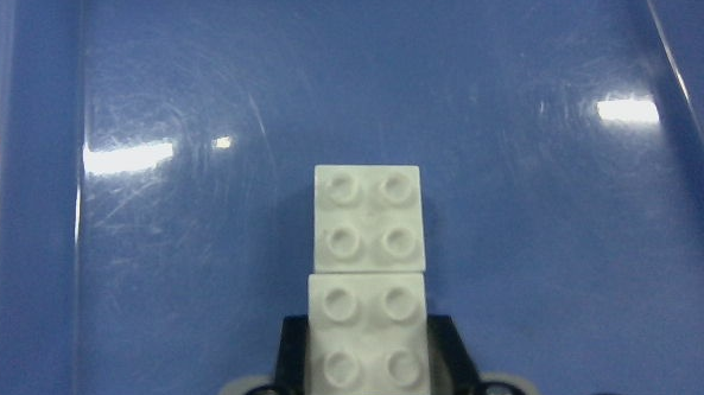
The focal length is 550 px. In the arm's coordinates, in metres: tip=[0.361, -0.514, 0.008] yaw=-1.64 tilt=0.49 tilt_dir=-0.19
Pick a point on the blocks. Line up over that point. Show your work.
Blocks: at (368, 222)
Going straight down, the gripper lands at: (368, 354)
Offset right in the picture ≈ 0.000 m
Offset up in the picture ≈ 0.036 m
Picture right, in the arm's axes = (cos(yaw), sin(yaw)) = (cos(-1.64), sin(-1.64)) = (-0.069, -0.998)
Picture up, in the arm's axes = (-sin(yaw), cos(yaw)) = (0.998, -0.069)
Move = offset right · picture right + offset up · picture up = 0.000 · (-0.069, -0.998) + 0.036 · (0.998, -0.069) = (0.036, -0.002) m
Goal = tip + move = (0.361, -0.514) + (0.036, -0.002) = (0.397, -0.516) m
Distance to move = √(0.036² + (-0.002)²) = 0.036 m
Lined up already (within 0.02 m)? 0.036 ≥ 0.02, so no
